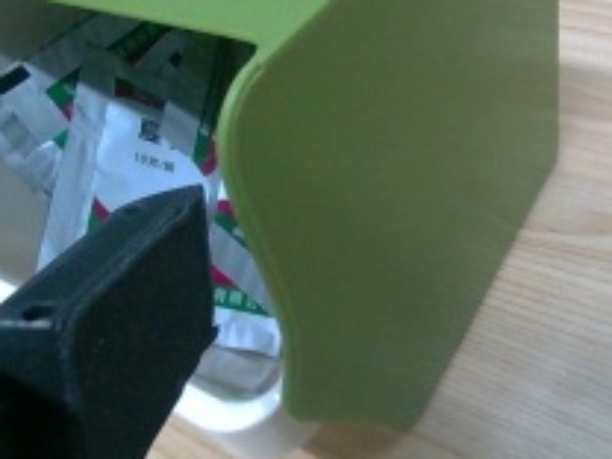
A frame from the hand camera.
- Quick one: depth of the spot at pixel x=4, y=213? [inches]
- 8.1 in
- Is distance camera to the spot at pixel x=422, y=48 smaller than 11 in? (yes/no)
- Yes
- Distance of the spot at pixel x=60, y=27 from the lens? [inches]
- 8.0 in
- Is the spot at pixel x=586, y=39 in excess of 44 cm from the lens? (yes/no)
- No
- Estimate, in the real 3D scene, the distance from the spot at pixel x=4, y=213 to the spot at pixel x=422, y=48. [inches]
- 5.5 in
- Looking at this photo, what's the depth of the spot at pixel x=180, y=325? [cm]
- 8.6 cm
